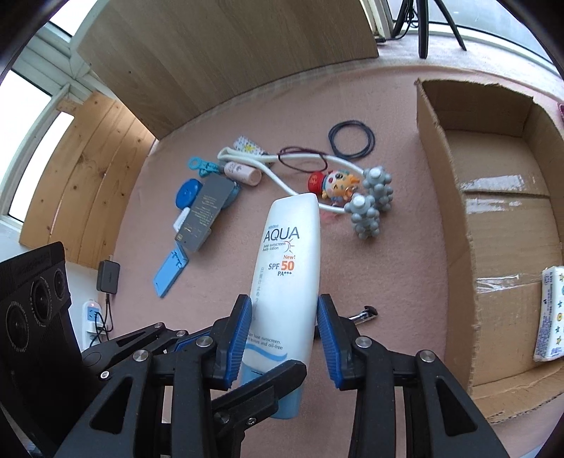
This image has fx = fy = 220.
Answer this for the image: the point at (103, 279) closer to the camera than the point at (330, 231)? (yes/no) No
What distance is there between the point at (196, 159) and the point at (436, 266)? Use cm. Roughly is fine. 32 cm
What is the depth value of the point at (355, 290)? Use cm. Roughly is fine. 17 cm
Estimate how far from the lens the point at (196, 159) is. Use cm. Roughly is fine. 28 cm
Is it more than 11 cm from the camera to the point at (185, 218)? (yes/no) Yes
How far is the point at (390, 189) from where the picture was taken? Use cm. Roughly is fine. 15 cm
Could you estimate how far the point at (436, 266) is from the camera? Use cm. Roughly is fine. 14 cm
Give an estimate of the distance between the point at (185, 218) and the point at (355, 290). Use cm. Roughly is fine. 21 cm
